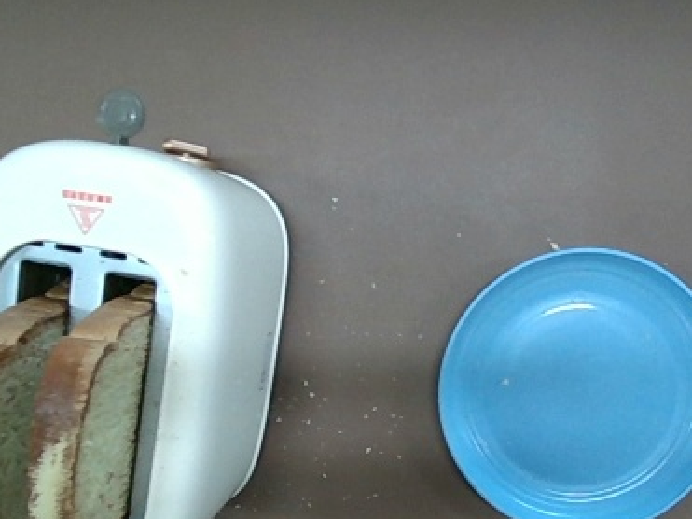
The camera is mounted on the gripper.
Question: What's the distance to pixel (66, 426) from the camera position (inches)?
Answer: 11.1

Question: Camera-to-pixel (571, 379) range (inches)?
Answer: 19.1

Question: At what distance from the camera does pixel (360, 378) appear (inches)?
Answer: 19.9

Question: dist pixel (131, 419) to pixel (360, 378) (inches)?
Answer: 7.5

